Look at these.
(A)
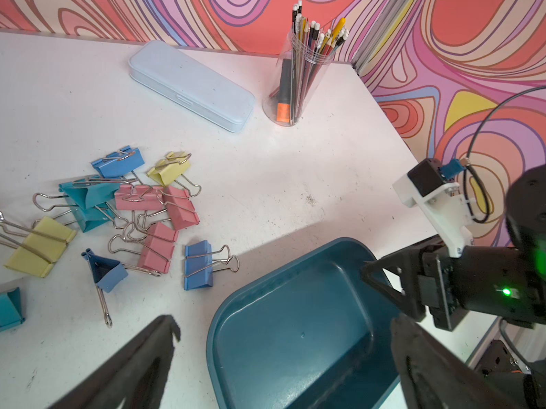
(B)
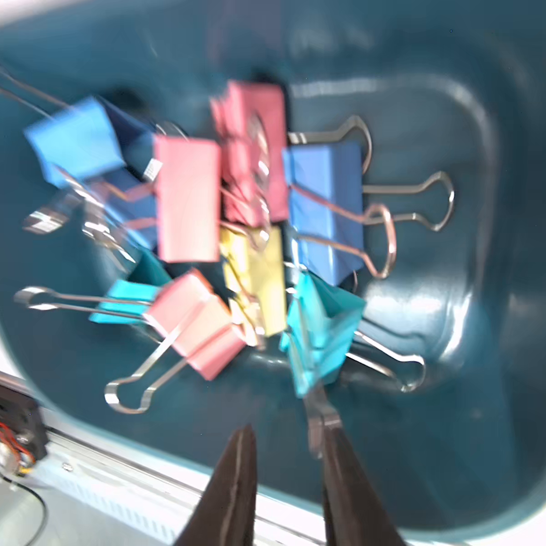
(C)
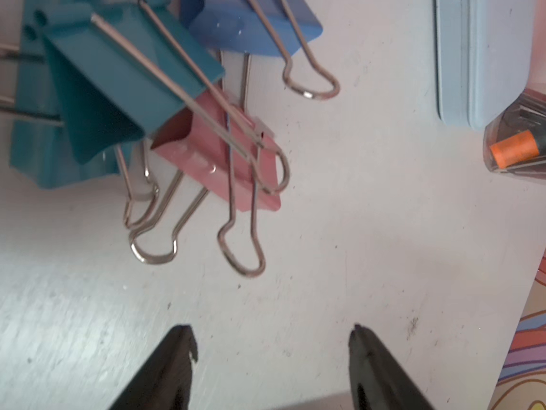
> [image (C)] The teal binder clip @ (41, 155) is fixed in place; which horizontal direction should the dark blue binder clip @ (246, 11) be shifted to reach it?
Left.
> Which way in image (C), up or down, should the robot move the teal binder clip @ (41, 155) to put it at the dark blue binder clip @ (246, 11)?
Up.
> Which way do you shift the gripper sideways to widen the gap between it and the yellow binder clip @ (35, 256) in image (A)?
Right.
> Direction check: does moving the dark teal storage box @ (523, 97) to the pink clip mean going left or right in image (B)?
Left.
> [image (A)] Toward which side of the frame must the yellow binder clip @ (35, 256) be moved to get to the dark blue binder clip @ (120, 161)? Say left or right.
Right.
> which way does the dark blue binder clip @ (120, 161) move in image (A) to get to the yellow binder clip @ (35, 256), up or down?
Down.
